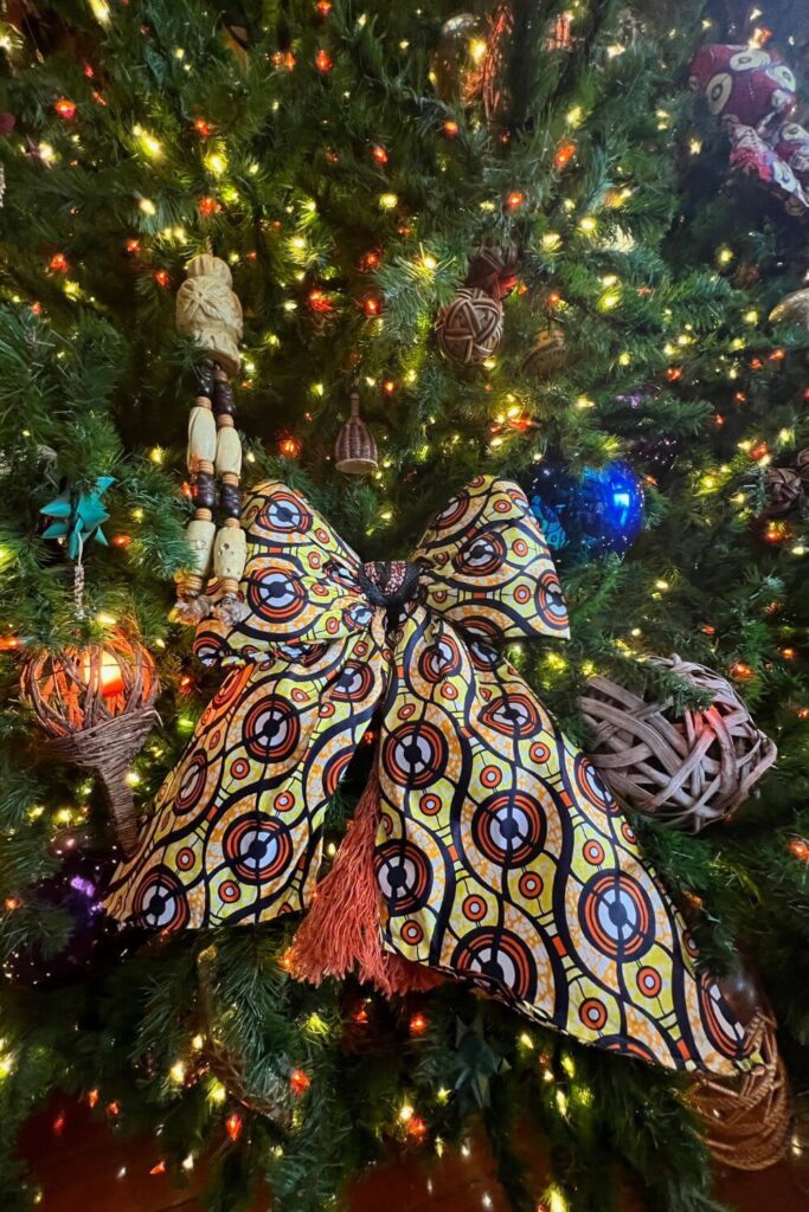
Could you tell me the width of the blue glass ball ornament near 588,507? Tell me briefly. 7.5 centimetres wide.
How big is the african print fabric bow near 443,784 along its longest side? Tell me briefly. About 40.6 centimetres.
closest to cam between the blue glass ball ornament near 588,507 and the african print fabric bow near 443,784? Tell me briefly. The african print fabric bow.
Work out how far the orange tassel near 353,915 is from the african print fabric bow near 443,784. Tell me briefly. Close to 8.6 centimetres.
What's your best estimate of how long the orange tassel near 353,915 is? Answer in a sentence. I make the orange tassel near 353,915 about 11.9 centimetres.
